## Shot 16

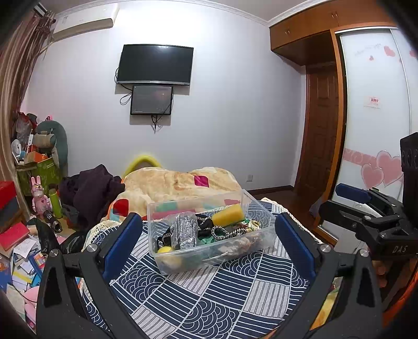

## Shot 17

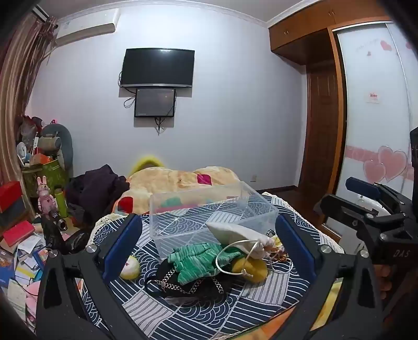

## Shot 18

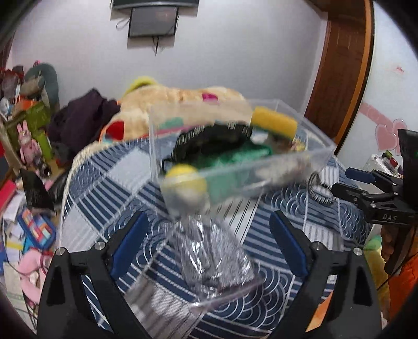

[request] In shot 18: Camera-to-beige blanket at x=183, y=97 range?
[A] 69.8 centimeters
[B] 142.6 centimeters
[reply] [A]
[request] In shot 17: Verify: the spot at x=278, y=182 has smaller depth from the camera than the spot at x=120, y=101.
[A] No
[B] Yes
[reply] [A]
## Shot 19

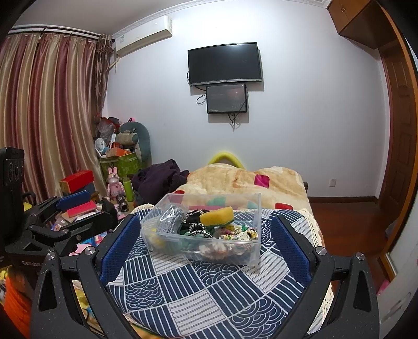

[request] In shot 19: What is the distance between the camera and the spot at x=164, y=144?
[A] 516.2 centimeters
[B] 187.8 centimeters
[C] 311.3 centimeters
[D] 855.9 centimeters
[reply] [B]
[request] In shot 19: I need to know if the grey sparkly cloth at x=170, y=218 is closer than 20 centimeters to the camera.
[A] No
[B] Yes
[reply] [A]
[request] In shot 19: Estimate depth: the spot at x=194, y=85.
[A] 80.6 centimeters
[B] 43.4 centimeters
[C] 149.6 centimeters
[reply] [C]
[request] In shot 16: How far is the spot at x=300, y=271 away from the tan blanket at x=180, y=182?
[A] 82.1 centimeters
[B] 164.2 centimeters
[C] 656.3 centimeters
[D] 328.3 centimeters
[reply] [A]
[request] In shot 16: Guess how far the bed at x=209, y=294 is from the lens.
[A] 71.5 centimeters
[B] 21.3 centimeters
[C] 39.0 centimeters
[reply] [B]
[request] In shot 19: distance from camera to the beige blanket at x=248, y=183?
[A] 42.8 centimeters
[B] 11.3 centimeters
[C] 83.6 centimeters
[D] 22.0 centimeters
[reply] [C]
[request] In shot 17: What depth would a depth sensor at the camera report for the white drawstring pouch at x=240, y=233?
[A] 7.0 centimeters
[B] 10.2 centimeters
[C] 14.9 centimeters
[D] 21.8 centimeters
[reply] [D]
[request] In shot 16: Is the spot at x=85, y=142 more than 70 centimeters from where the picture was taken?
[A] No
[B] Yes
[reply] [B]
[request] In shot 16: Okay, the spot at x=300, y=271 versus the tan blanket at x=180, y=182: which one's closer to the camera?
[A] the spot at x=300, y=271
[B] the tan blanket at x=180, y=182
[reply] [A]
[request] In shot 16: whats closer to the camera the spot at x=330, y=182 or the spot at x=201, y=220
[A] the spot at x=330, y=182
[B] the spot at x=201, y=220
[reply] [B]
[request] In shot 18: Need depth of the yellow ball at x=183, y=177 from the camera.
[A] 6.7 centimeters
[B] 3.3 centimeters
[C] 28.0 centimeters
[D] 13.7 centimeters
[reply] [D]
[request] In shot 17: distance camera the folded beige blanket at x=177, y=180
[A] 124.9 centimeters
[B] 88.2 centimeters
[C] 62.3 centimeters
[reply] [B]
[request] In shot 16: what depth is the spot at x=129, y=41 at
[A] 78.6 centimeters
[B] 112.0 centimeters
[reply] [B]
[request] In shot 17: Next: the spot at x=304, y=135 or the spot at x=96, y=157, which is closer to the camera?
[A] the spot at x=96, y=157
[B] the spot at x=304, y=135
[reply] [A]
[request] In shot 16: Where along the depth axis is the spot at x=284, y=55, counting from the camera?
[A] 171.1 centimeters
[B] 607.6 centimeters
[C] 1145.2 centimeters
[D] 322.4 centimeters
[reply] [A]
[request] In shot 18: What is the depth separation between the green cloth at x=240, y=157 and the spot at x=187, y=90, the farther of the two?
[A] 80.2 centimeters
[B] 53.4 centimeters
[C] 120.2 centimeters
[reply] [B]
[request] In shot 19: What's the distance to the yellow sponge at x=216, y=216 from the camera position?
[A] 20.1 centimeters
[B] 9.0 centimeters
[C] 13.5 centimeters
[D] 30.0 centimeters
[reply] [D]
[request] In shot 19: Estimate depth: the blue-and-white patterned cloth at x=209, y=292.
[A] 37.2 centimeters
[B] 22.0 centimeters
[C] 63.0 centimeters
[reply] [B]
